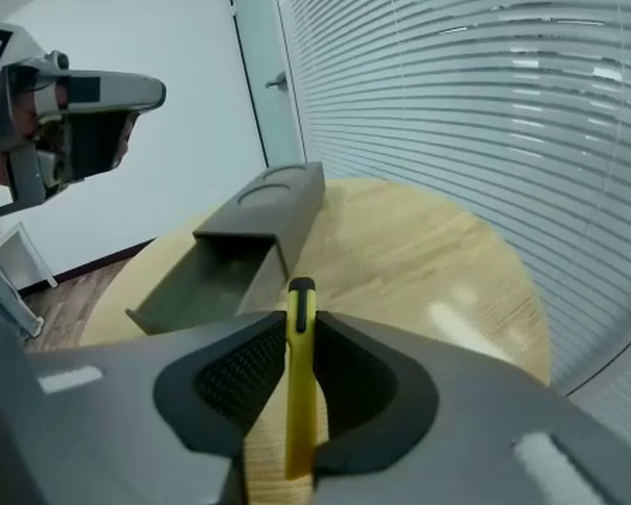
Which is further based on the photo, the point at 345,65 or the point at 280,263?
the point at 345,65

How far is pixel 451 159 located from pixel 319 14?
585mm

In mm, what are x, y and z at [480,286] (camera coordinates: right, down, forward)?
(177, 43, 204)

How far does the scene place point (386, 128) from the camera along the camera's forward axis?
1.499ft

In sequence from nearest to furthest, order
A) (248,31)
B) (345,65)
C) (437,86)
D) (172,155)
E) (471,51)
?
(471,51) → (437,86) → (345,65) → (248,31) → (172,155)

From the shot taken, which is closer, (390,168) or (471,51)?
(471,51)

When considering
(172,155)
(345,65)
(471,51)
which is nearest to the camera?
(471,51)

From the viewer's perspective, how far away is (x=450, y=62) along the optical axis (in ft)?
0.812

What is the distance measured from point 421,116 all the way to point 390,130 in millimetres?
97

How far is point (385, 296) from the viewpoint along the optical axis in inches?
8.70

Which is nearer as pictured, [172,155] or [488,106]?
[488,106]

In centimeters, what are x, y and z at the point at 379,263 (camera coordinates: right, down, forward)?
(7.7, 1.5, 25.7)

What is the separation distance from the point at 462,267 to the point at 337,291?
149mm

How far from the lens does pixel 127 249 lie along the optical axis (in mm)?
1604

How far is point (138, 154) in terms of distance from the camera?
4.088 ft

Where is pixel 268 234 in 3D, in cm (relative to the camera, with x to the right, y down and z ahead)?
(-4.8, -1.8, 21.4)

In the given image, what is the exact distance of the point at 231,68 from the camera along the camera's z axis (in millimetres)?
1181

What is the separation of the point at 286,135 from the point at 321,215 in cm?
94.6

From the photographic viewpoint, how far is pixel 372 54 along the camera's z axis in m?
0.360

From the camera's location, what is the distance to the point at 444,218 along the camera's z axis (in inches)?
11.95

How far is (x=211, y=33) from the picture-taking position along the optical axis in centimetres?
95.3

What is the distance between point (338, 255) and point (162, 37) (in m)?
1.996

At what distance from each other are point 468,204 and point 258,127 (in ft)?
5.616
